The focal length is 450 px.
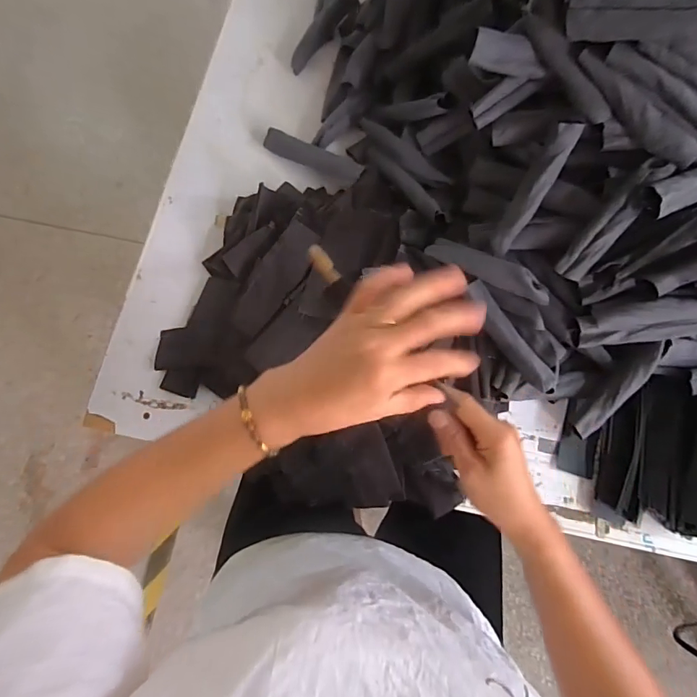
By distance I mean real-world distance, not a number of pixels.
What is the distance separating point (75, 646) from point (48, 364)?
131.5 cm

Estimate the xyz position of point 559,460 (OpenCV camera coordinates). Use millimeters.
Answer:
(257, 136, 546)

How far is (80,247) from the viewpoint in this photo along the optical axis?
142.2 cm

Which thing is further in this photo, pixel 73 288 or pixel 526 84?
pixel 73 288

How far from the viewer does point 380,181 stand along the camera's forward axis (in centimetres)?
59.8

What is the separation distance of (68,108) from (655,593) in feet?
8.055

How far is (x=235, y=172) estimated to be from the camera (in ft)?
2.031

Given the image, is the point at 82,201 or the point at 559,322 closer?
the point at 559,322

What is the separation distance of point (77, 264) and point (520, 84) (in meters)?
1.386

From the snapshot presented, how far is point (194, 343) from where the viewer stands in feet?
1.813

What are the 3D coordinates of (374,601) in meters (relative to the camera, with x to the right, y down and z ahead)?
(0.019, 0.185, 0.328)

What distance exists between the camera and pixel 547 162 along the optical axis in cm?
47.4

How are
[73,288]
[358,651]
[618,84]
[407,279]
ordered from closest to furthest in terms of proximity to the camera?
[358,651]
[407,279]
[618,84]
[73,288]

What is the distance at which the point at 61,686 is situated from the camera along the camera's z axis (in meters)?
0.230

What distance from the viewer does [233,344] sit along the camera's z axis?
1.743 ft

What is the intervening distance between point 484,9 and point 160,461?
1.911ft

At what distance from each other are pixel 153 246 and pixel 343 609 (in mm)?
498

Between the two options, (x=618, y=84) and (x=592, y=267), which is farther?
(x=592, y=267)

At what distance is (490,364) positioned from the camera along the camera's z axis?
53.1 centimetres

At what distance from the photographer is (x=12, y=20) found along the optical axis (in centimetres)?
168.6

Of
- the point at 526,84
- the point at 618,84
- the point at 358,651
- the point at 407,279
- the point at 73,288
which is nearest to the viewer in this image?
the point at 358,651

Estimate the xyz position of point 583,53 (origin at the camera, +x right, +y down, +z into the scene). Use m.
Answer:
(0.228, -0.286, 0.436)

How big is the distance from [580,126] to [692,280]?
7.73 inches
